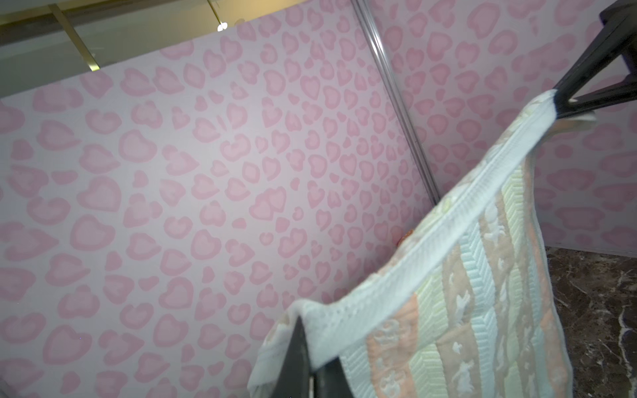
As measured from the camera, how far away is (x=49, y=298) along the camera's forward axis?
1.439ft

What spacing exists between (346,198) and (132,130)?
60.1 cm

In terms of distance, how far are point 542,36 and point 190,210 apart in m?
0.909

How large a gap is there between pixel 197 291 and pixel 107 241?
21.6cm

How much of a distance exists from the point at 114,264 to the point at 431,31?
1005 millimetres

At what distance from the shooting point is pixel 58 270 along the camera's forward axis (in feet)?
1.461

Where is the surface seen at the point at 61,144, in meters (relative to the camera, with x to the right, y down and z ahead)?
(-0.505, -0.103, 0.452)

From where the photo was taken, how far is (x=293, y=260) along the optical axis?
26.30 inches

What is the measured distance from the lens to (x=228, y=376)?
578 mm

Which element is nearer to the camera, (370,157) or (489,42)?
(489,42)

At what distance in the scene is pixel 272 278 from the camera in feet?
2.095

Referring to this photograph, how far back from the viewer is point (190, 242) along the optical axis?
553mm

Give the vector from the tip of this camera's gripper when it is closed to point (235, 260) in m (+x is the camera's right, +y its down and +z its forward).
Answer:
(-0.197, 0.104, 0.504)

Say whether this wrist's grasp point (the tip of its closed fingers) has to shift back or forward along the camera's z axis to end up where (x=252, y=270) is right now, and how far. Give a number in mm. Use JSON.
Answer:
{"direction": "forward", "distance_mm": 522}

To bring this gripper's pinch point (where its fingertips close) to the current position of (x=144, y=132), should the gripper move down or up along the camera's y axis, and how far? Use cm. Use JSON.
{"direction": "up", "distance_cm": 19.4}

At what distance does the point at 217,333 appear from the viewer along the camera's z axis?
57.1 cm

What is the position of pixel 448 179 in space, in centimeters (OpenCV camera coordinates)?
(53.8, -6.7, 86.8)

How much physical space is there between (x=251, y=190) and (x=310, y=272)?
0.293 metres

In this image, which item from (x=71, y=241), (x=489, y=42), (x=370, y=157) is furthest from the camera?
(x=370, y=157)

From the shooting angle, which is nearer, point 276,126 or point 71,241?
point 71,241

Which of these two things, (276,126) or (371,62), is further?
(371,62)

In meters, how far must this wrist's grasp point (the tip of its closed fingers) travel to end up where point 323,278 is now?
0.645

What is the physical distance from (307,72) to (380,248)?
61.3cm

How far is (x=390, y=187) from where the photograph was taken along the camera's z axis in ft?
2.764

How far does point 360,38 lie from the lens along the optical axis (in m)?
0.788

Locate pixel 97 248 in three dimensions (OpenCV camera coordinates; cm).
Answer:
(-45.1, 10.1, 47.4)

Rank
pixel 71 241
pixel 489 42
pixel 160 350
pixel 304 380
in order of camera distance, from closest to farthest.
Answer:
pixel 304 380 → pixel 71 241 → pixel 160 350 → pixel 489 42
